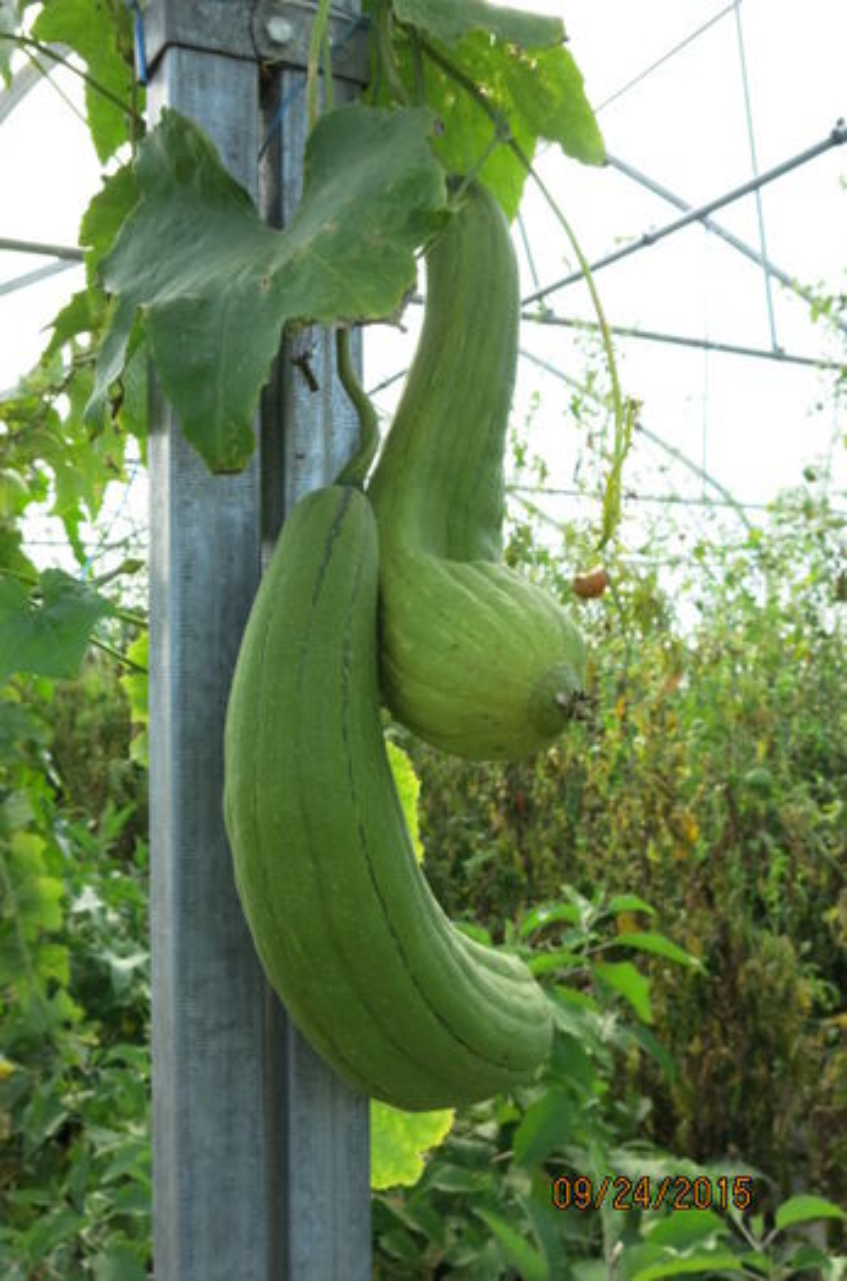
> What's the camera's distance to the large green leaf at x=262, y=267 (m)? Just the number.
1.020
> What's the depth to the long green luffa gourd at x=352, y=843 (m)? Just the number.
1.056
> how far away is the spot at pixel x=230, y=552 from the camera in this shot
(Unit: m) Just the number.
1.168
